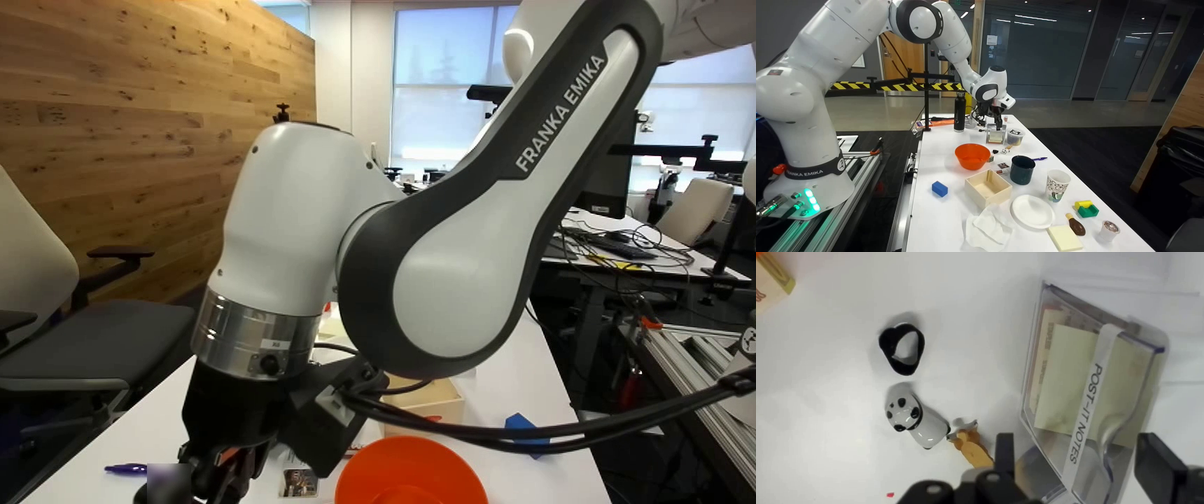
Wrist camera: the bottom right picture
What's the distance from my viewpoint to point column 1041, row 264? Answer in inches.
Estimated at 10 in.

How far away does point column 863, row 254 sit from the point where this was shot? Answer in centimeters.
Estimated at 23 cm.

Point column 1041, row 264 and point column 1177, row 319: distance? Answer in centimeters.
The distance is about 11 cm.

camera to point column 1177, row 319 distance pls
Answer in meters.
That's 0.18 m.

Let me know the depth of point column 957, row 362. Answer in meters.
It's 0.28 m away.

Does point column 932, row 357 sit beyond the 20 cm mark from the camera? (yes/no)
Yes

